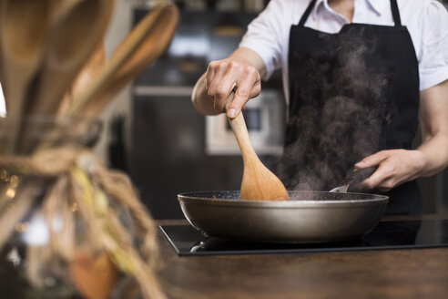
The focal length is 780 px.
Is the wooden utensil at (129, 59) more than 0.4 meters from where the picture was taken? Yes.
Could you tell me how far apart the pan rim at (283, 203) and the frying pan at (283, 216) really are? 0.018 meters.
In this photo, does the frying pan lie less than 2 meters from the point the shot was taken from? Yes.
In terms of distance to the camera, which is greater: pixel (62, 204) or the pan rim? The pan rim.
